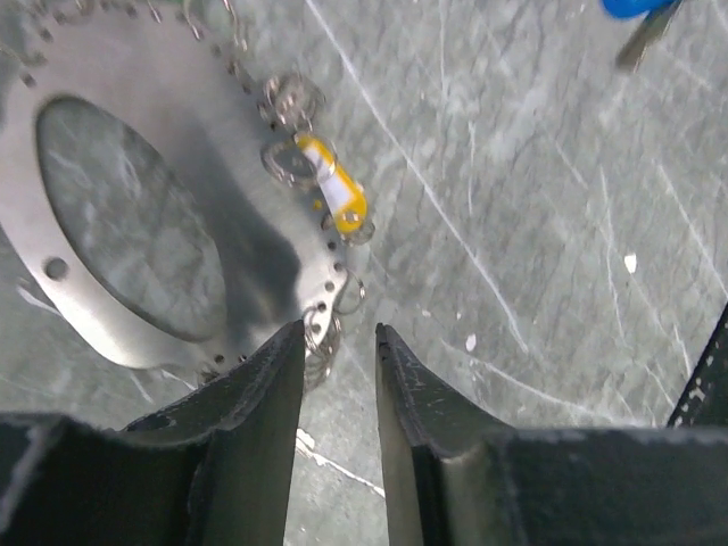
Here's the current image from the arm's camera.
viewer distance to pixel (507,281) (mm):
253
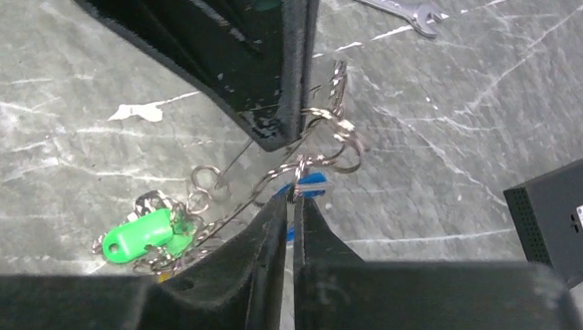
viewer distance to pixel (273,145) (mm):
141
